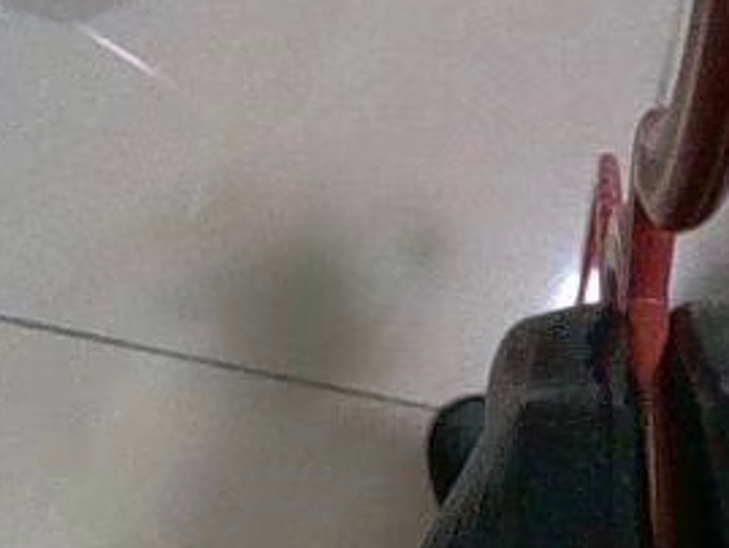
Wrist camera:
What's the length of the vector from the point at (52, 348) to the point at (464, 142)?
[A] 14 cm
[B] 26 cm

B

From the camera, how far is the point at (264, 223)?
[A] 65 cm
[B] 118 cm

A

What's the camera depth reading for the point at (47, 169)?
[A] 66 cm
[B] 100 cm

A

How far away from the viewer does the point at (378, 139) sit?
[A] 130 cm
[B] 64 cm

B

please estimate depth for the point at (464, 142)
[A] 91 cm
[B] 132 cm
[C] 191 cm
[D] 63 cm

D

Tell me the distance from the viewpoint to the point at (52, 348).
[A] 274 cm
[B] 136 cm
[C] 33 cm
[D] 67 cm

D

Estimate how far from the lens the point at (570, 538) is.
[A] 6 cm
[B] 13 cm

A

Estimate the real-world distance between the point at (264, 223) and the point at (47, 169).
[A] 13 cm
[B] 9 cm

A

